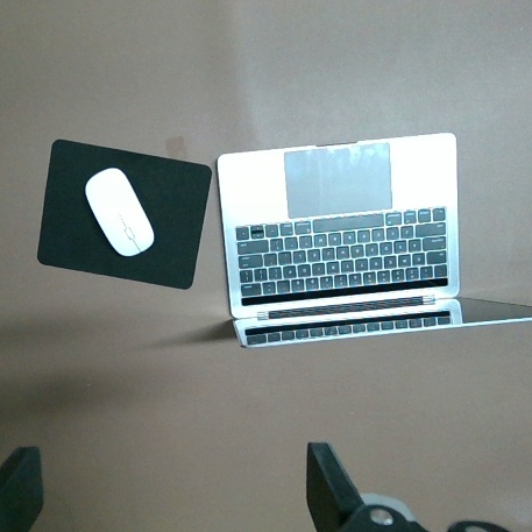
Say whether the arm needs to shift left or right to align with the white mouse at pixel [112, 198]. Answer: My answer: left.
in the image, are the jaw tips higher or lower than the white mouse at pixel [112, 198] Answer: In the image, the jaw tips appear lower than the white mouse at pixel [112, 198].
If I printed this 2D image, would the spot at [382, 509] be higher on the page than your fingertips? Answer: No.
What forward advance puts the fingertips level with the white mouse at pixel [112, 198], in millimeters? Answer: The white mouse at pixel [112, 198] is 405 millimeters ahead.
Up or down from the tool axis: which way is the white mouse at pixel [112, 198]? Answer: To aim directly at the white mouse at pixel [112, 198], the end effector must shift, in its own frame, up.
